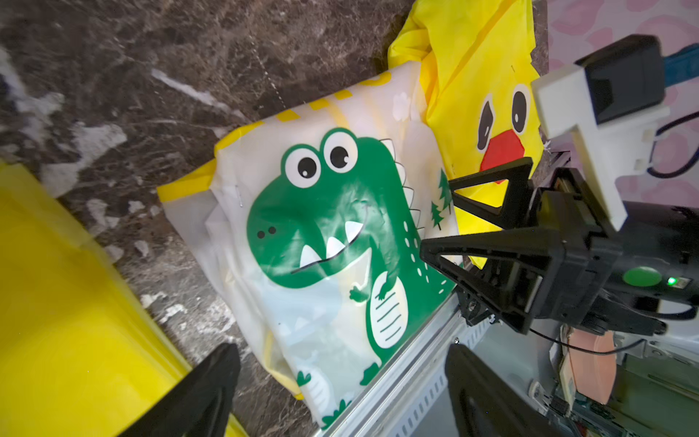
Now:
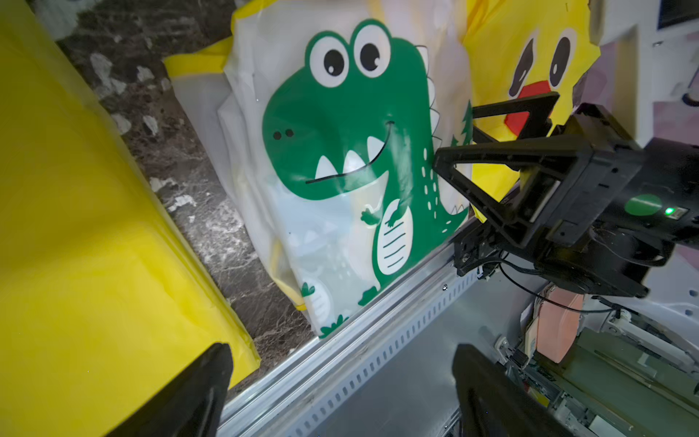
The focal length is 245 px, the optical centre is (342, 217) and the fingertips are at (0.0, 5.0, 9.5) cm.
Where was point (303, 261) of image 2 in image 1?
[296, 349]
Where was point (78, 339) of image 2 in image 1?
out of view
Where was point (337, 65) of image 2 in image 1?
[310, 168]
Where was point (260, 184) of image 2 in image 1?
[247, 281]
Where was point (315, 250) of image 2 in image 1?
[306, 335]
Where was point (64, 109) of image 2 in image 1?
[59, 256]
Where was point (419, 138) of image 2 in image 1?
[397, 213]
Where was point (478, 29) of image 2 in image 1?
[437, 105]
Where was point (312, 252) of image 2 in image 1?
[304, 339]
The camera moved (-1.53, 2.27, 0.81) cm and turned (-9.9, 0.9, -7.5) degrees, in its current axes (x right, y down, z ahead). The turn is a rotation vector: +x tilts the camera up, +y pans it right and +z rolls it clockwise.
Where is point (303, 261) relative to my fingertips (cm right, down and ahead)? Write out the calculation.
Same point in image 1: (296, 349)
Lens distortion: small, but non-square pixels can throw off triangulation
Depth ≈ 16.8 cm
Right of the camera ≈ -2.7 cm
Down from the camera ≈ 2.8 cm
Offset = (right, down, depth) - fingertips = (-2.7, 2.8, 16.8) - (0.0, 5.0, 9.5) = (-2.7, -2.2, 7.3) cm
Between the fingers? no
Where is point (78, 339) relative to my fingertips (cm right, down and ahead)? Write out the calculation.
Same point in image 1: out of view, so can't triangulate
Depth ≈ 12.8 cm
Right of the camera ≈ -13.9 cm
Down from the camera ≈ 6.0 cm
Offset = (right, down, depth) - fingertips = (-13.9, 6.0, 12.8) - (0.0, 5.0, 9.5) = (-13.9, 1.0, 3.3) cm
Between the fingers? no
